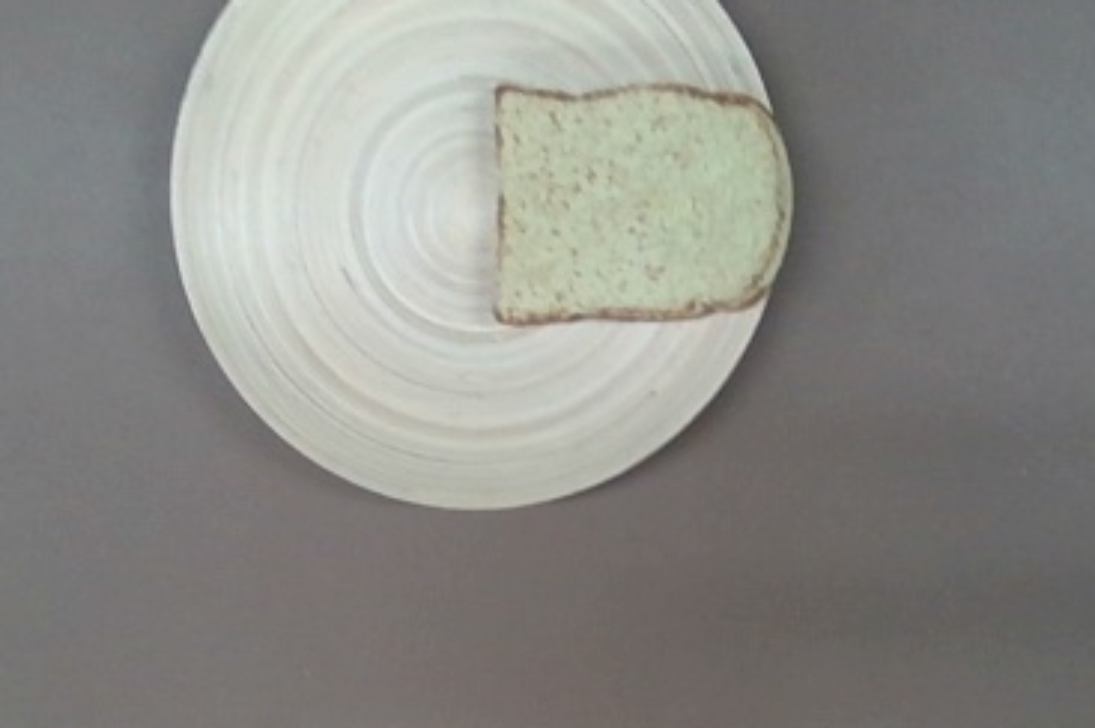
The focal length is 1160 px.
width across the slice at pixel (642, 195) ... 14.0 centimetres
the slice at pixel (642, 195) distance from the plate at pixel (332, 171) ... 15.9 centimetres
